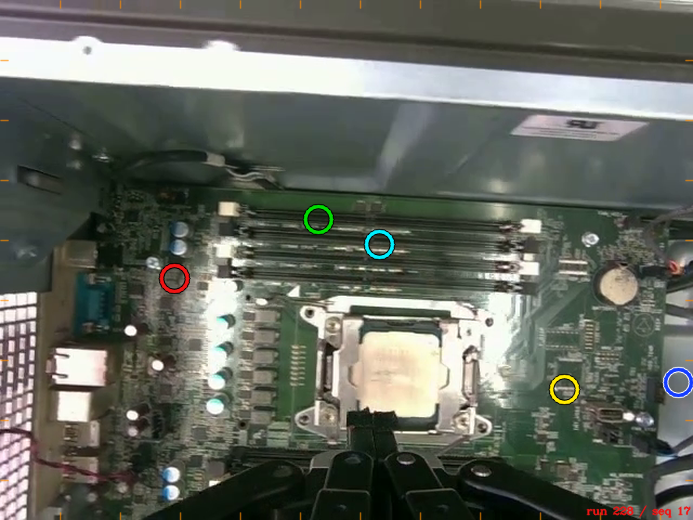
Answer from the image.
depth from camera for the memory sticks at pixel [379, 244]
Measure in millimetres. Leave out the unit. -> 224
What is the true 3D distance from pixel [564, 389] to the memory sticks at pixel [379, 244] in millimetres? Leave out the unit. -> 127
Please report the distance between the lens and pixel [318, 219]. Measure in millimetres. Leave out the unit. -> 224
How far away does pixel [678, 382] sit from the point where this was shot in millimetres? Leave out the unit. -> 243
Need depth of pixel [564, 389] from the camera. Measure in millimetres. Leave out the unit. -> 228
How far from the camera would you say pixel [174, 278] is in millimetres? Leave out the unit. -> 224
